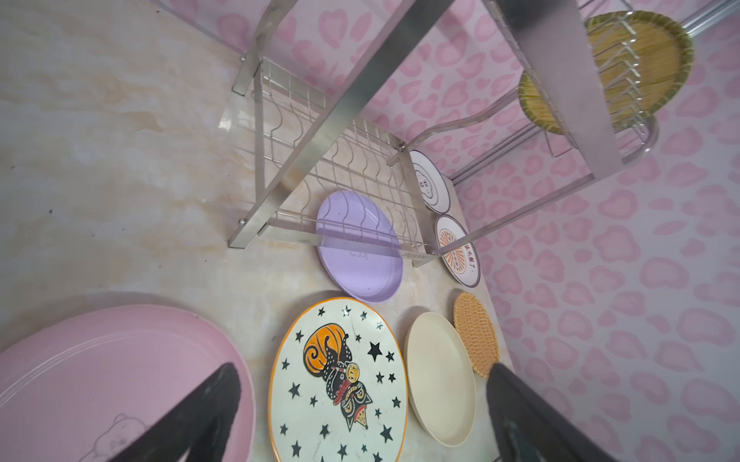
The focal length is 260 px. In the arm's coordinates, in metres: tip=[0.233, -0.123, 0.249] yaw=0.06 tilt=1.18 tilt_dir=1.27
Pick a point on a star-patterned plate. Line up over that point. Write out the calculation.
Star-patterned plate: pixel (337, 409)
Going straight down, the gripper lands at: (192, 403)
Gap right in the picture ≈ 0.163 m
Gap up in the picture ≈ -0.005 m
Picture right, in the arm's axes = (cos(yaw), sin(yaw)) = (cos(0.06), sin(0.06)) = (0.998, 0.060)
Picture up, in the arm's axes = (-sin(yaw), cos(yaw)) = (-0.060, 0.998)
Move = gap right · picture right + gap up · picture up = 0.163 · (0.998, 0.060) + (-0.005) · (-0.060, 0.998) = (0.163, 0.005) m
Goal = tip + move = (0.233, -0.123) + (0.163, 0.005) = (0.396, -0.118) m
Distance to move = √(0.163² + 0.005²) = 0.163 m
Lined up already (within 0.02 m)? 0.163 ≥ 0.02, so no
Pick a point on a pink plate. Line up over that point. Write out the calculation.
Pink plate: pixel (96, 376)
Going straight down, the gripper lands at: (192, 403)
Gap right in the picture ≈ -0.076 m
Gap up in the picture ≈ 0.018 m
Picture right, in the arm's axes = (cos(yaw), sin(yaw)) = (cos(0.06), sin(0.06)) = (0.998, 0.060)
Picture up, in the arm's axes = (-sin(yaw), cos(yaw)) = (-0.060, 0.998)
Move = gap right · picture right + gap up · picture up = -0.076 · (0.998, 0.060) + 0.018 · (-0.060, 0.998) = (-0.077, 0.013) m
Goal = tip + move = (0.233, -0.123) + (-0.077, 0.013) = (0.156, -0.110) m
Distance to move = √((-0.077)² + 0.013²) = 0.078 m
Lined up already (within 0.02 m)? 0.078 ≥ 0.02, so no
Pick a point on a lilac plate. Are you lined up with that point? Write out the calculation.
Lilac plate: pixel (368, 275)
Going straight down, the gripper lands at: (192, 403)
Gap right in the picture ≈ 0.224 m
Gap up in the picture ≈ 0.185 m
Picture right, in the arm's axes = (cos(yaw), sin(yaw)) = (cos(0.06), sin(0.06)) = (0.998, 0.060)
Picture up, in the arm's axes = (-sin(yaw), cos(yaw)) = (-0.060, 0.998)
Move = gap right · picture right + gap up · picture up = 0.224 · (0.998, 0.060) + 0.185 · (-0.060, 0.998) = (0.212, 0.198) m
Goal = tip + move = (0.233, -0.123) + (0.212, 0.198) = (0.445, 0.075) m
Distance to move = √(0.212² + 0.198²) = 0.290 m
Lined up (within 0.02 m)? 0.290 ≥ 0.02, so no
